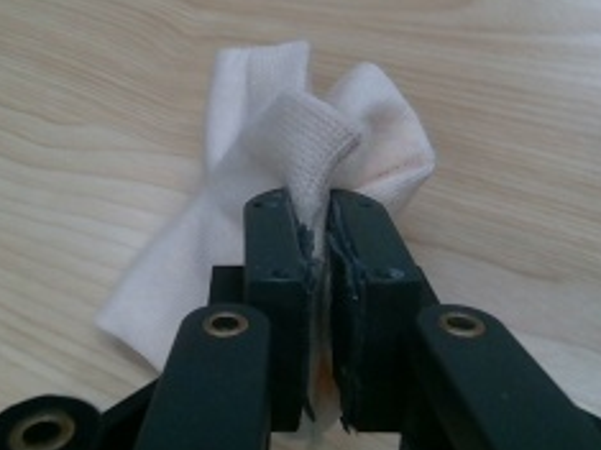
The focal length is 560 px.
Tell me: the spot at (11, 131) or the crumpled sock at pixel (287, 175), which is nearer the camera? Answer in a sentence. Answer "skip" if you can't see it.

Pretty sure it's the crumpled sock at pixel (287, 175).

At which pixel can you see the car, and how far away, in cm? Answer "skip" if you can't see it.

skip

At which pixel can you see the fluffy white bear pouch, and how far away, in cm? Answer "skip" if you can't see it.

skip

